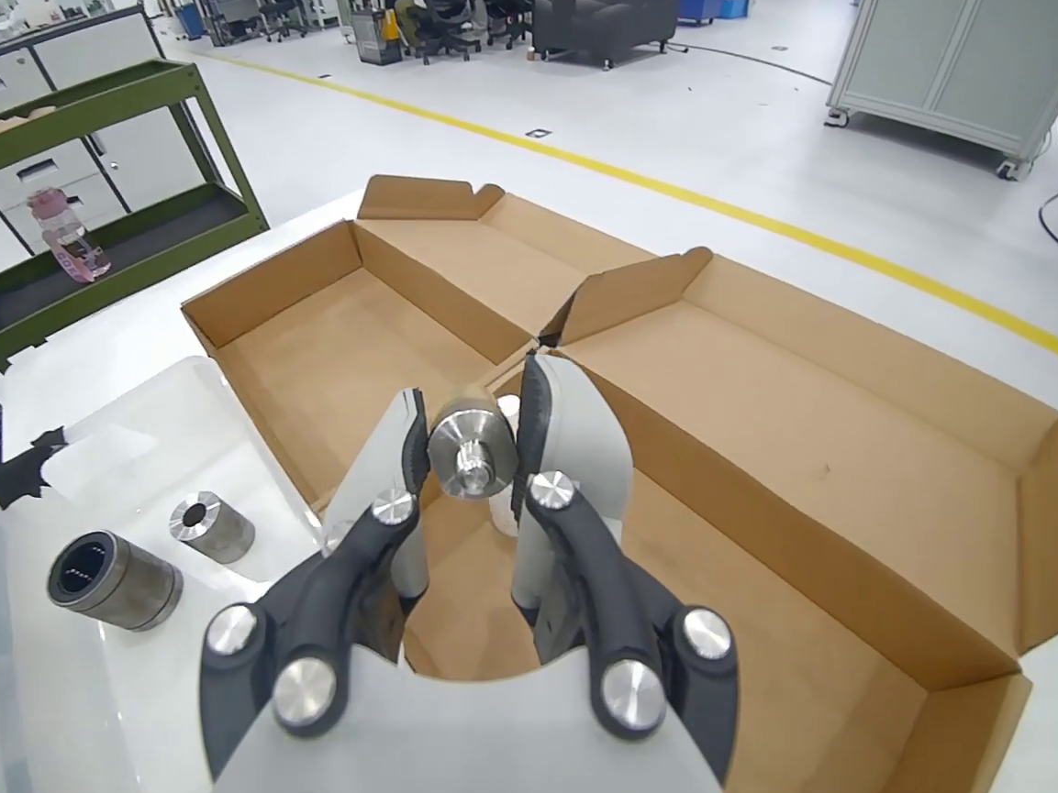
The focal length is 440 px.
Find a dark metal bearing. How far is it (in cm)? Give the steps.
Location: (113, 573)
Edge pixels: (56, 559), (177, 602)
Apparent span = √((177 − 56)² + (602 − 559)²) = 128 px
Physical span ≈ 8.2 cm
Depth = focal length × physical span ÷ apparent span = 440 × 8.2 ÷ 128 = 28.2 cm
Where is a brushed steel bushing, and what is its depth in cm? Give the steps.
Location: (208, 527)
Edge pixels: (178, 506), (249, 548)
Apparent span = √((249 − 178)² + (548 − 506)²) = 82 px
Physical span ≈ 5.9 cm
Depth = focal length × physical span ÷ apparent span = 440 × 5.9 ÷ 82 = 31.7 cm
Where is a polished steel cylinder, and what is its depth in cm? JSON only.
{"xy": [465, 455], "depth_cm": 11.0}
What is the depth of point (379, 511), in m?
0.087
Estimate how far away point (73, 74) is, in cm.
129.3
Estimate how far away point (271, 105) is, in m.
3.139
